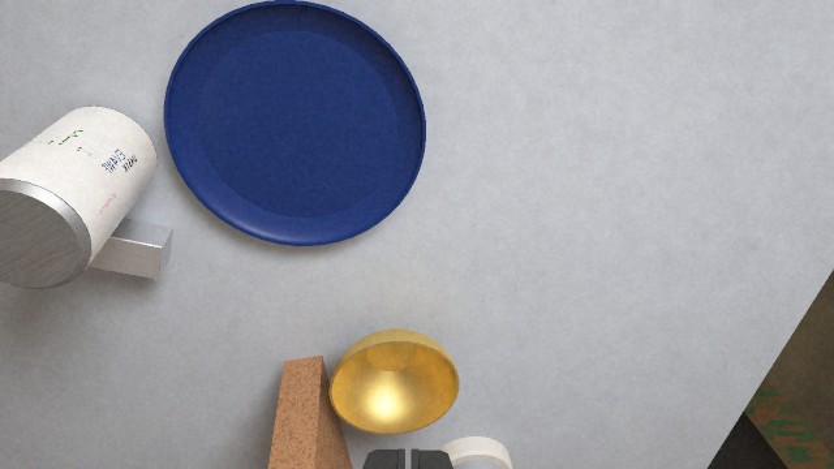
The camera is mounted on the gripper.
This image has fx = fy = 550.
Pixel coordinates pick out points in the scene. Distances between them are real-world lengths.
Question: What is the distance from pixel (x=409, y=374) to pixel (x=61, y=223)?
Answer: 13 inches

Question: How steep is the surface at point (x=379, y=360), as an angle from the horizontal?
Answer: 1°

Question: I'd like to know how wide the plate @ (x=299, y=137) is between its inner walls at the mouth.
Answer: 7 inches

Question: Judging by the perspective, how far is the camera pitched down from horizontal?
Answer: 59°

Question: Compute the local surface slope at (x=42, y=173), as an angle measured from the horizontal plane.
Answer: 90°

